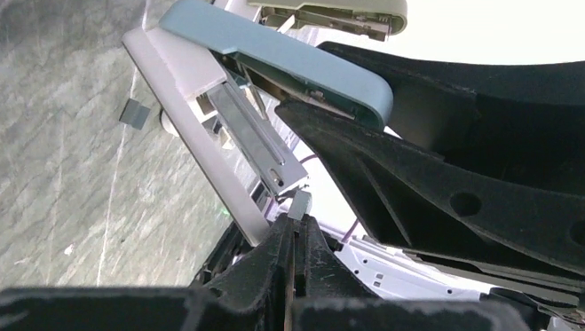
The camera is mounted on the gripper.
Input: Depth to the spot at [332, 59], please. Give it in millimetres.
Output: ~151 mm
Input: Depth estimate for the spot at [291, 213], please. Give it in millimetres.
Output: ~137 mm
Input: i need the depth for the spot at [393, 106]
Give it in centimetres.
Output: ~16.0 cm
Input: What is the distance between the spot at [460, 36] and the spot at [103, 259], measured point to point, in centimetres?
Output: ~56.3 cm
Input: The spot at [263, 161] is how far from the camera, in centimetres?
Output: ~14.1 cm
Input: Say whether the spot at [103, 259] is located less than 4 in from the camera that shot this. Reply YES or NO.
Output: NO
